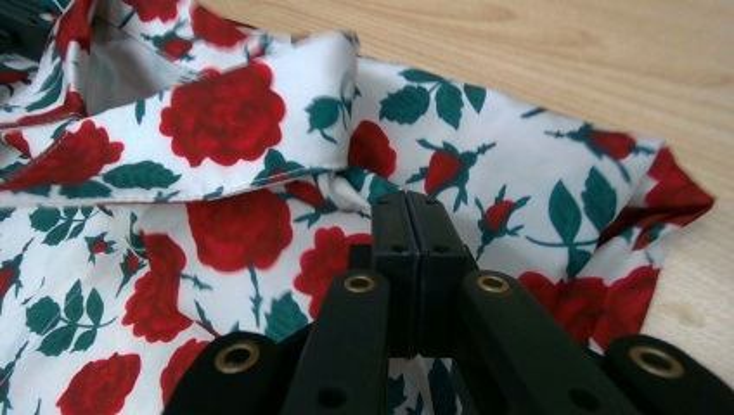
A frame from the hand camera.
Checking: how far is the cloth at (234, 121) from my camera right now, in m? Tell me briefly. Measured from the camera, the cloth at (234, 121) is 0.111 m away.
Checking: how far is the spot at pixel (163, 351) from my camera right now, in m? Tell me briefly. Measured from the camera, the spot at pixel (163, 351) is 0.123 m away.
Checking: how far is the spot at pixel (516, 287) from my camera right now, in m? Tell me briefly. Measured from the camera, the spot at pixel (516, 287) is 0.070 m away.
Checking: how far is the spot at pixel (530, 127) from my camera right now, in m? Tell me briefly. Measured from the camera, the spot at pixel (530, 127) is 0.110 m away.
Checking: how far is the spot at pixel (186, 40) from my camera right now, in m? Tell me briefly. Measured from the camera, the spot at pixel (186, 40) is 0.204 m away.
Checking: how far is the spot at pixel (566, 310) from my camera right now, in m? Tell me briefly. Measured from the camera, the spot at pixel (566, 310) is 0.093 m away.
